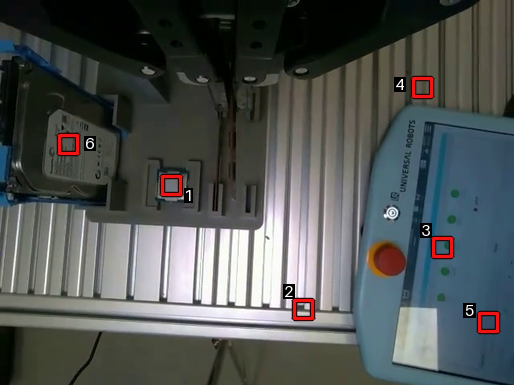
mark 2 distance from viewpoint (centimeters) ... 36
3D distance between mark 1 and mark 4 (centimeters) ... 32
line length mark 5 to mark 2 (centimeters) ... 19
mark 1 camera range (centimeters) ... 36
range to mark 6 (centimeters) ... 28
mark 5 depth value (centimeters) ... 33
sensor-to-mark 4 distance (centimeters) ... 38
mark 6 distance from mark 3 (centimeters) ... 38
